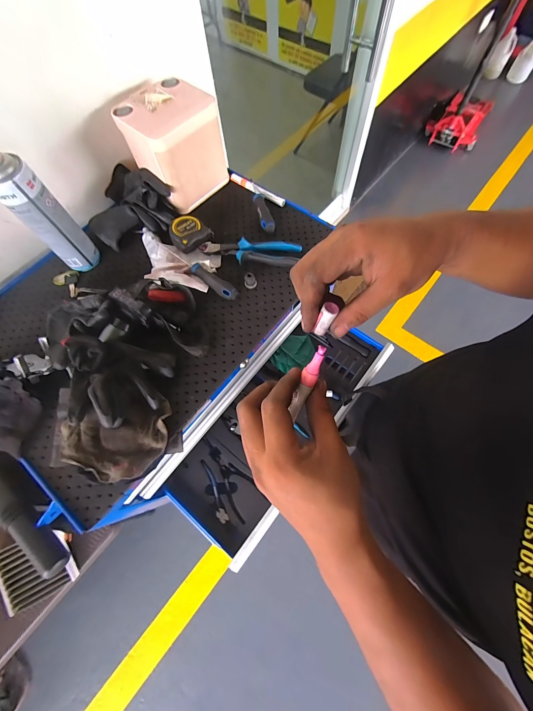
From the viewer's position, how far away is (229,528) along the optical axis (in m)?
0.601

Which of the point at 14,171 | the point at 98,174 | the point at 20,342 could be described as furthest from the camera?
the point at 98,174

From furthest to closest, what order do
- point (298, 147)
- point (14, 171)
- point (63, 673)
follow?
point (298, 147)
point (63, 673)
point (14, 171)

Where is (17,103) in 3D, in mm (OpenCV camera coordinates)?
(-401, -406, 453)

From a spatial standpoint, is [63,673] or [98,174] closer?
[98,174]

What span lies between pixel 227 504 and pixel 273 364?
0.328 m

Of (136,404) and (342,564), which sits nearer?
(342,564)

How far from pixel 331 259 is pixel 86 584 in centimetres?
155.8

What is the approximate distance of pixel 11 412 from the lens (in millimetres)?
453

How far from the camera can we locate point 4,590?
2.565 ft

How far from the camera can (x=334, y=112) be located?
1.861m

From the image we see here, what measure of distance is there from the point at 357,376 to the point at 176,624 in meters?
1.141

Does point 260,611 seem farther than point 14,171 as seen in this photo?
Yes

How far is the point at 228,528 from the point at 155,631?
84.0cm

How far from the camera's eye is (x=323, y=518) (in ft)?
0.681

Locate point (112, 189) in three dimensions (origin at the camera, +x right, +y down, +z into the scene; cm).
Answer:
(-33.5, -36.2, 61.3)

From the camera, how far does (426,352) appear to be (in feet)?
4.758

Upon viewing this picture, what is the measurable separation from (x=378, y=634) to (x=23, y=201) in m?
0.658

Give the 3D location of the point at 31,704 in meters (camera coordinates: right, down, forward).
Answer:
(-0.787, 1.168, 0.982)

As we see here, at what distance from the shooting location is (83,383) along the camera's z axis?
0.435 metres

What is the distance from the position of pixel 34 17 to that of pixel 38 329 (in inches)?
29.21

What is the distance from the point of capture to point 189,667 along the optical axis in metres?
1.034

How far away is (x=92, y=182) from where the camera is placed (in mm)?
582
